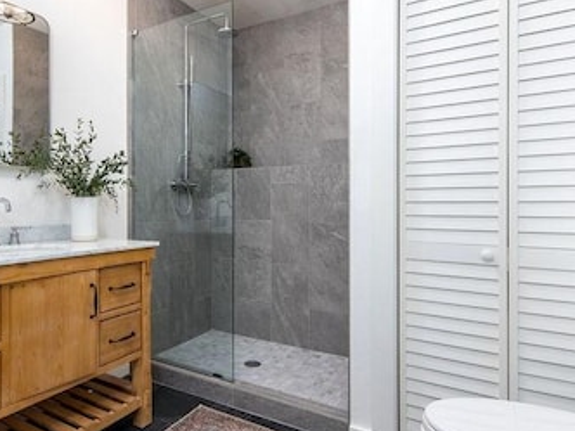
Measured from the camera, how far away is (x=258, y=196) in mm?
2992

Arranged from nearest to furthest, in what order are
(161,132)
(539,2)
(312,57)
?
(539,2) < (161,132) < (312,57)

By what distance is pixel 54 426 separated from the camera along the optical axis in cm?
154

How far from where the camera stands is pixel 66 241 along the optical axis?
76.5 inches

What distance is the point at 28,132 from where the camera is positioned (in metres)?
1.79

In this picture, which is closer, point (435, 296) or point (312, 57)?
point (435, 296)

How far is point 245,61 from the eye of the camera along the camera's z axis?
10.7 ft

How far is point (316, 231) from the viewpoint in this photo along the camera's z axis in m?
2.84

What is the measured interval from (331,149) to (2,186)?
79.0 inches

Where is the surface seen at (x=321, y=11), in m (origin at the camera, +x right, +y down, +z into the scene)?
(0.21, -1.46, 3.00)

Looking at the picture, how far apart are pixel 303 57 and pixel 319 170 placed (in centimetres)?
89

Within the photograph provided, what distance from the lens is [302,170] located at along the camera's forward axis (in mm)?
2864

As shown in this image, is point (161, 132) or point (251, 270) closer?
point (161, 132)

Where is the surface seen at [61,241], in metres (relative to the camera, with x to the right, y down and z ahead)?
(-1.13, 0.13, 1.94)

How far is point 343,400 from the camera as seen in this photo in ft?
6.88

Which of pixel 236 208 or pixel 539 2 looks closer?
pixel 539 2

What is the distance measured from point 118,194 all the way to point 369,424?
1.74 m

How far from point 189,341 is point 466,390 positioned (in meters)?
1.59

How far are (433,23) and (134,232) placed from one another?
1881mm

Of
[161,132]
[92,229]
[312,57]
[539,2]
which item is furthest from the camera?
[312,57]

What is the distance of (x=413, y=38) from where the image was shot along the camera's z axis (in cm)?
174

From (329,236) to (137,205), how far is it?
1250 mm

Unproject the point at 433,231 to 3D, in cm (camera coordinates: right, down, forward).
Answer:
(55, 6, 174)
